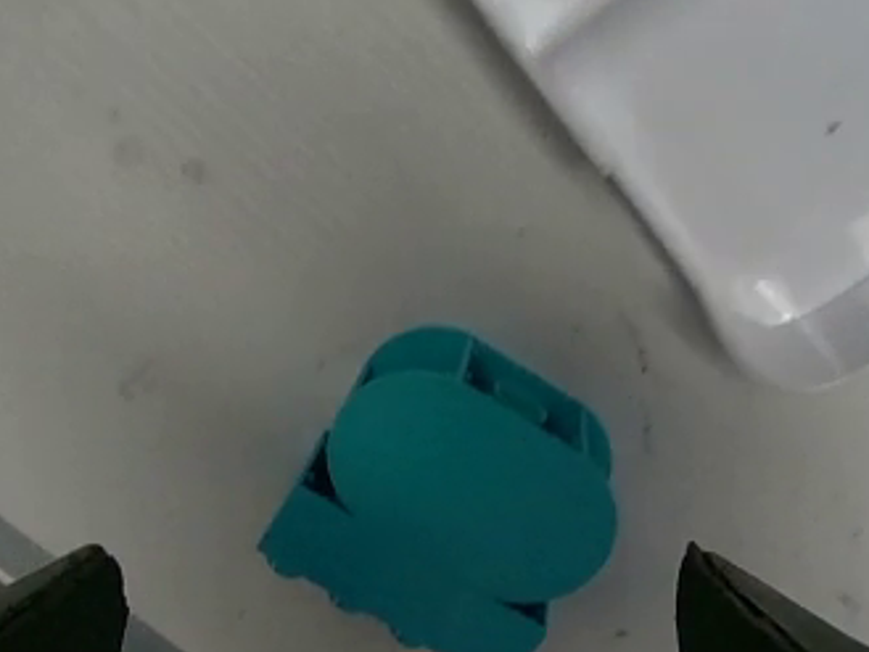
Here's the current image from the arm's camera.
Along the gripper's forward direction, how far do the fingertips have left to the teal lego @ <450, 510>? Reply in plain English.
The remaining forward travel before the fingers are even with the teal lego @ <450, 510> is 4.6 cm.

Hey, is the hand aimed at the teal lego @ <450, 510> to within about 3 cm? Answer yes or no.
No.

